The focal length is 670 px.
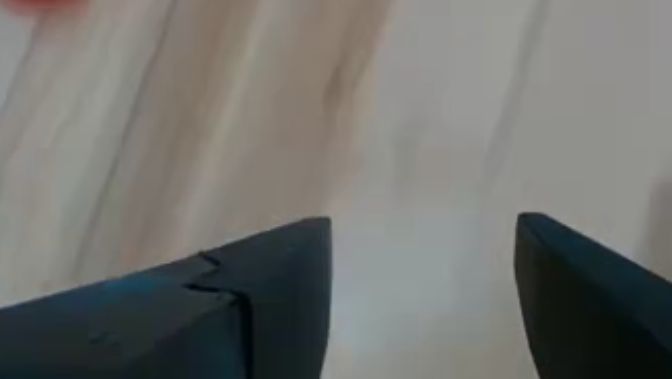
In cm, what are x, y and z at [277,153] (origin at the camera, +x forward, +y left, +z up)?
(21.0, 1.8, 1.2)

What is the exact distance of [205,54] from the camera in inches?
8.82

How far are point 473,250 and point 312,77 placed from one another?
74mm

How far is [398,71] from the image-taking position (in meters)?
0.203

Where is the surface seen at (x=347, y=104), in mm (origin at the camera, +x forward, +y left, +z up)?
(206, -4, 27)

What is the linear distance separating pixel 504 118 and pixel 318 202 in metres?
0.060

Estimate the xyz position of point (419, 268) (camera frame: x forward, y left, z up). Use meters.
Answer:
(0.190, -0.024, -0.022)

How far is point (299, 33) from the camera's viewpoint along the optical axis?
215 millimetres

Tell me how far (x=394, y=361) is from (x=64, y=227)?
119mm

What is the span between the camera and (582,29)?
0.189 m

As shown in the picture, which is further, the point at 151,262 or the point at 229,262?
the point at 151,262

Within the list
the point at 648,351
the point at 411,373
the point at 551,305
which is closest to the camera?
the point at 648,351

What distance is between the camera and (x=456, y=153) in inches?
7.60

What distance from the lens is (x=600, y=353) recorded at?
0.248 feet

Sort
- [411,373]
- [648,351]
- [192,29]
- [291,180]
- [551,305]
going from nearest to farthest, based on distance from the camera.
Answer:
[648,351], [551,305], [411,373], [291,180], [192,29]

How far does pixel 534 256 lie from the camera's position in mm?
93

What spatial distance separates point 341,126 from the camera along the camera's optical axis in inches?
8.07

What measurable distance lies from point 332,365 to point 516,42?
0.108m

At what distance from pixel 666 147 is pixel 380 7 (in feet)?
0.309

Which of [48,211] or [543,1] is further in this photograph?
[48,211]

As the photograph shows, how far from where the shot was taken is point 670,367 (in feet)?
0.203

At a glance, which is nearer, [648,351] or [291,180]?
[648,351]

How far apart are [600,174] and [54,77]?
18.8 cm
